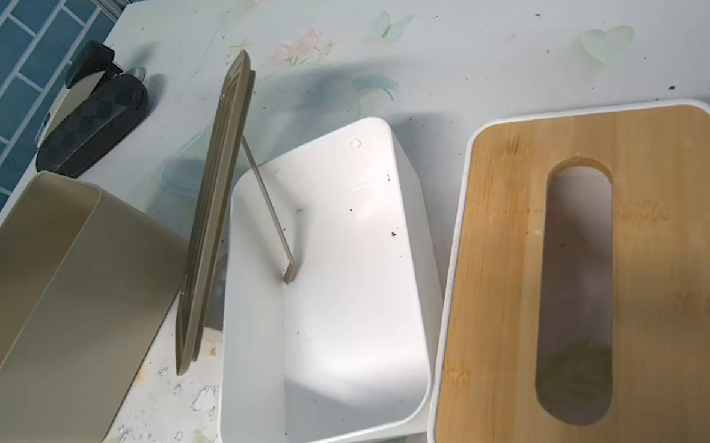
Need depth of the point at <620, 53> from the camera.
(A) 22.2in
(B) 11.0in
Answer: B
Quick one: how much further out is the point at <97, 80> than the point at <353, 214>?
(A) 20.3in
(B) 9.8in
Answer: B
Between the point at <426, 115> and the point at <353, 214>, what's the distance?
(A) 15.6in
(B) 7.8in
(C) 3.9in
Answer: C
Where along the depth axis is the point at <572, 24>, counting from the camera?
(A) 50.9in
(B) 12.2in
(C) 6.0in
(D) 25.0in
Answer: B
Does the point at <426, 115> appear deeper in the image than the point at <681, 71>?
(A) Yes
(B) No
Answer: A
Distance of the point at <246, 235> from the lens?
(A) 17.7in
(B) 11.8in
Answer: B
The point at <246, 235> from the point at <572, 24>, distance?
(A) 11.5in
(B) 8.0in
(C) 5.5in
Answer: A
